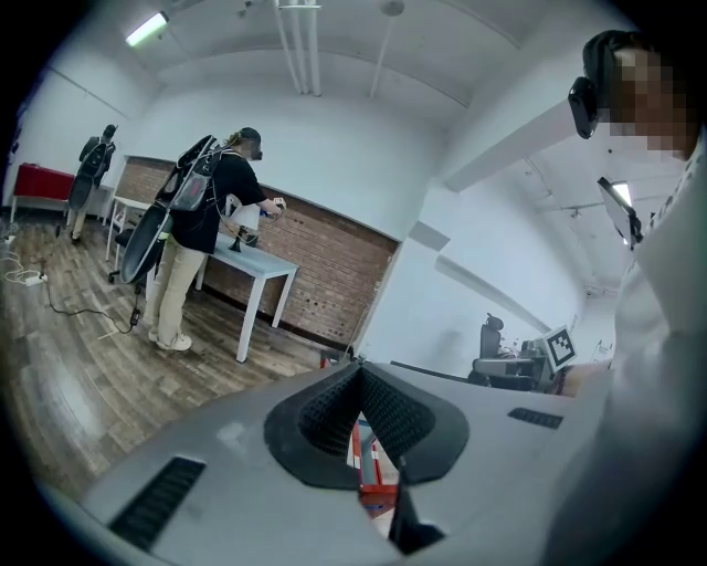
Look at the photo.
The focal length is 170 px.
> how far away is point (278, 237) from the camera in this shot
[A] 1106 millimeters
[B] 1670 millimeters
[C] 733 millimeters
B
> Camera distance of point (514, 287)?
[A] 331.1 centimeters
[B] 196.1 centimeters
B
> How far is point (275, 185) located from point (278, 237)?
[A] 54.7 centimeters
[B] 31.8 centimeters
A
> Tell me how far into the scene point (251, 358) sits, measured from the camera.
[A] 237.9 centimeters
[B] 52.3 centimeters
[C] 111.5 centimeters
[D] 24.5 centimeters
C
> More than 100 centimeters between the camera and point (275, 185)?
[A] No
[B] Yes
B
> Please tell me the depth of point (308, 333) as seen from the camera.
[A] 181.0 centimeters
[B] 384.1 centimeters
A
